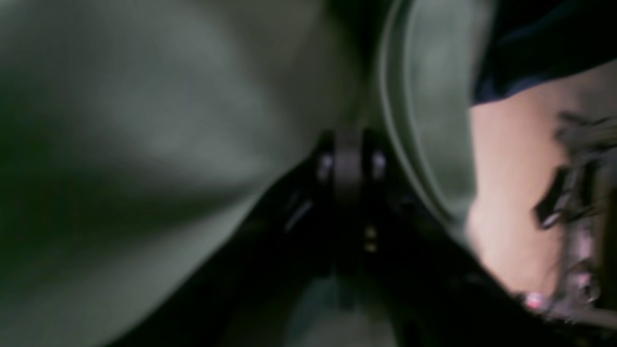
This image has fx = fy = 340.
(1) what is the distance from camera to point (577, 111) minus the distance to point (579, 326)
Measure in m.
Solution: 0.34 meters
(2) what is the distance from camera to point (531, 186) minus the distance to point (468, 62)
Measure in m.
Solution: 1.30 meters
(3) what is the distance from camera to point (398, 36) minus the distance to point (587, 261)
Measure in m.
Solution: -1.33 meters
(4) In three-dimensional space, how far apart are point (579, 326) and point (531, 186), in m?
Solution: 0.66 meters
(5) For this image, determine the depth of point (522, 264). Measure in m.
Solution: 1.39 meters
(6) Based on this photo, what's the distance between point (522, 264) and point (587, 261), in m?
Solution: 0.39 meters
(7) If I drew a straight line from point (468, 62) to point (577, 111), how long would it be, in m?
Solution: 2.09 meters
